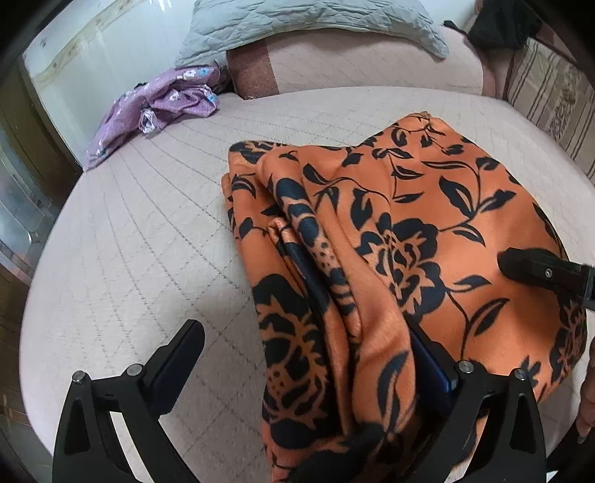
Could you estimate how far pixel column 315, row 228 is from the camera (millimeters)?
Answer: Depth: 105 mm.
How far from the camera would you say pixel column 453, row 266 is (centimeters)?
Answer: About 11.1 cm.
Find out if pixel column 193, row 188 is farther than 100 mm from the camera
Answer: yes
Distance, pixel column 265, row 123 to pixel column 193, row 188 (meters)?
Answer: Straight line: 0.170 m.
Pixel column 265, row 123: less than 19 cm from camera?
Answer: no
